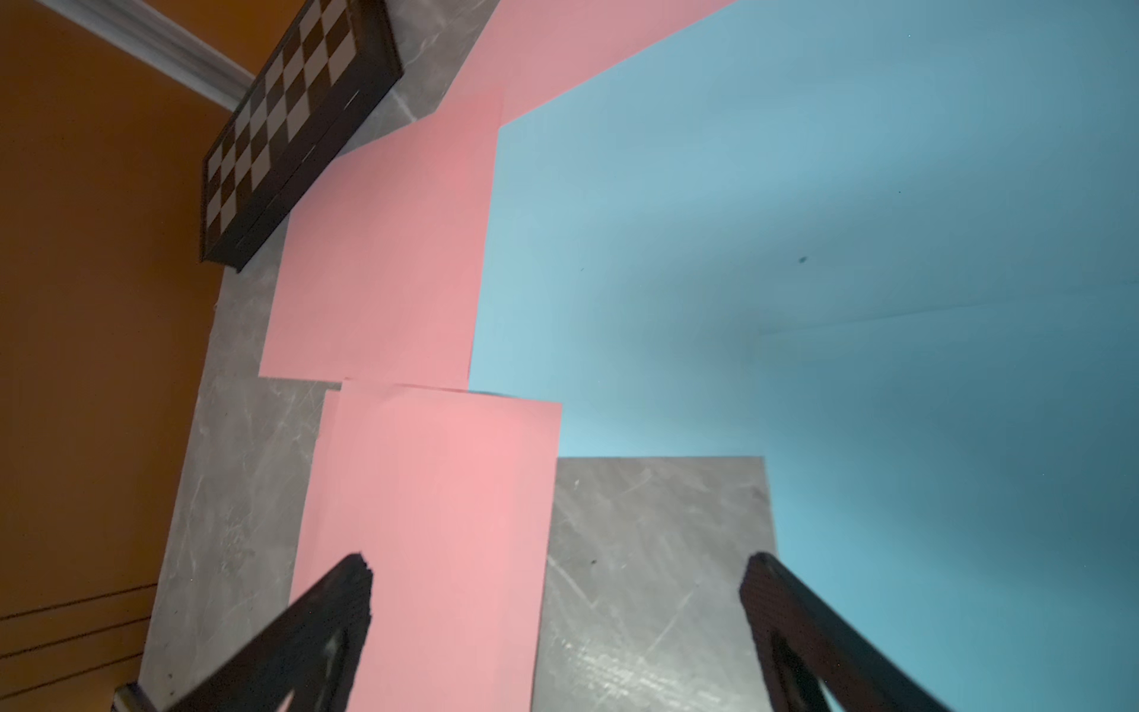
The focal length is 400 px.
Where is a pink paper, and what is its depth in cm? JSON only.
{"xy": [381, 263], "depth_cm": 33.3}
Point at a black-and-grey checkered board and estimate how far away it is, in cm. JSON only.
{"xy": [318, 50], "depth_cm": 38.4}
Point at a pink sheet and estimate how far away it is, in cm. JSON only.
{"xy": [547, 45], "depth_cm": 27.5}
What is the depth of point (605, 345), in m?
0.21
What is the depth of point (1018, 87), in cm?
14.3
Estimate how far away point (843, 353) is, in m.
0.16
